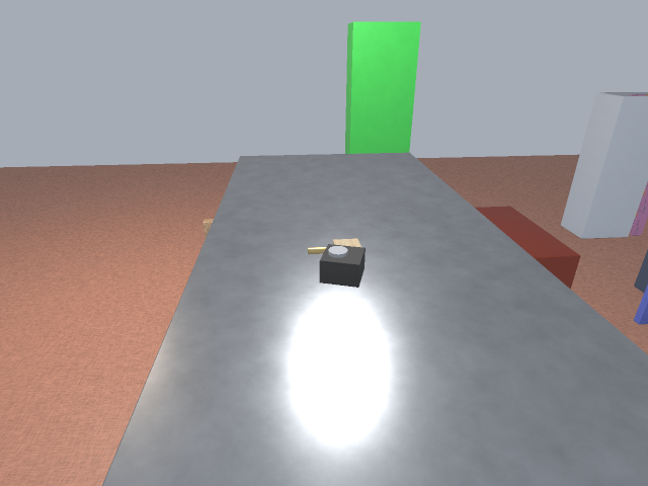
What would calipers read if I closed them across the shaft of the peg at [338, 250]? ~4.0 centimeters
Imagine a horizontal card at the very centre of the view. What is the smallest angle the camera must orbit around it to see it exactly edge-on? ~26°
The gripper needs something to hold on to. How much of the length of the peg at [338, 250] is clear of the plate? ~0.8 centimeters
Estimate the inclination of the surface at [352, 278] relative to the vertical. ~0°
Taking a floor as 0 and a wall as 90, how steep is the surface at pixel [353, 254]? ~0°
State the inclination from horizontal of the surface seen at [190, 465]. ~0°
